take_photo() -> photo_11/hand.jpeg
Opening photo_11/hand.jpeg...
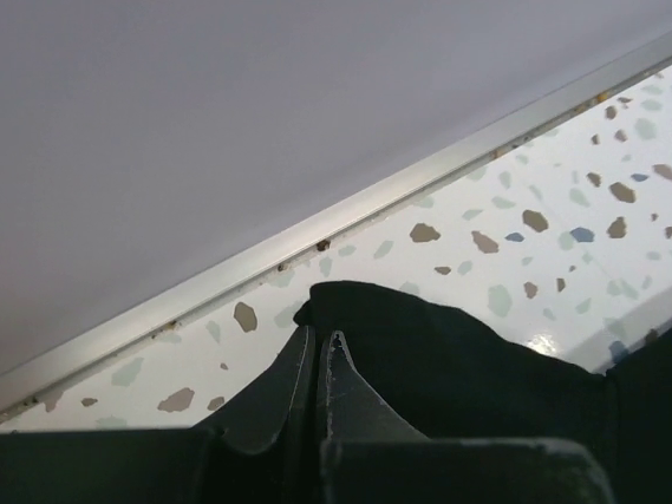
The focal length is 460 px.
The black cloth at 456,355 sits 26cm from the camera.
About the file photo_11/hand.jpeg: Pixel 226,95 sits 20cm from the camera.
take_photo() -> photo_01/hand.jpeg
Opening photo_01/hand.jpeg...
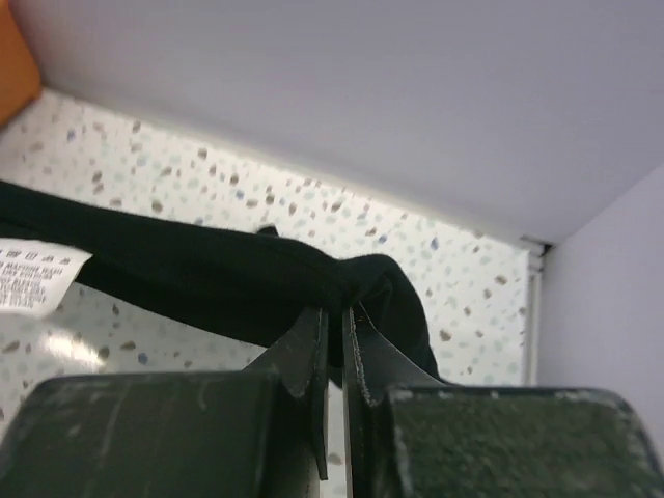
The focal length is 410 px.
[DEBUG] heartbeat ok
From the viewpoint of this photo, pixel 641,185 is 56cm away.
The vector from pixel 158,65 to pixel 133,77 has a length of 7cm.
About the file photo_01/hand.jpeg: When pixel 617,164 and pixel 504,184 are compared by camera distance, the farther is pixel 504,184.
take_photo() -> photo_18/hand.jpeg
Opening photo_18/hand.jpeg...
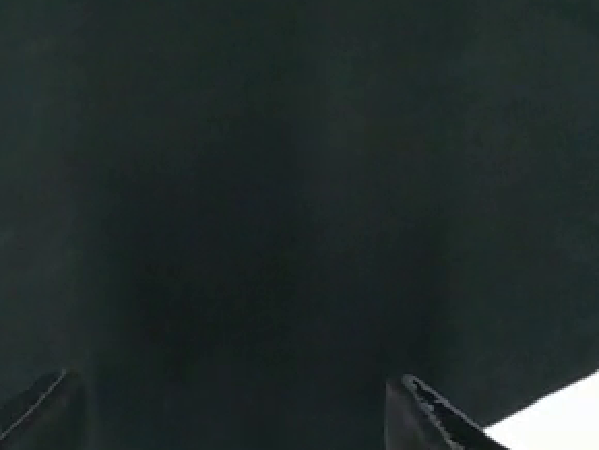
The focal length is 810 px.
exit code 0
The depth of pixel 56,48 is 14cm.
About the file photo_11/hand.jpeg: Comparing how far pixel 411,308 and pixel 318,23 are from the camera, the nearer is pixel 318,23.
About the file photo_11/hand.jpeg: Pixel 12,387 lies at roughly 27cm from the camera.
